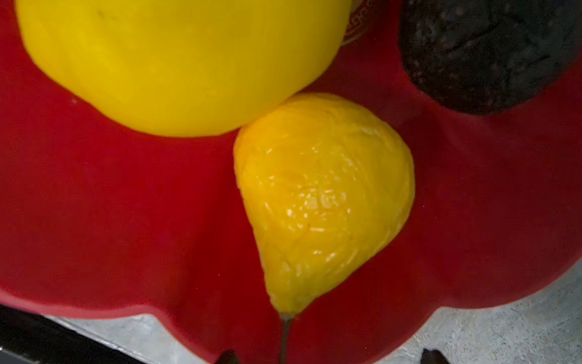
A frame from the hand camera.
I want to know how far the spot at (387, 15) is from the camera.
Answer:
13.1 cm
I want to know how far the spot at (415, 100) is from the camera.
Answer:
14.0 cm
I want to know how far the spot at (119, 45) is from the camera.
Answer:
7.2 cm
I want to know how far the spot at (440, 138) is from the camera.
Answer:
13.7 cm
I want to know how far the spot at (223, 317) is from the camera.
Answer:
10.7 cm
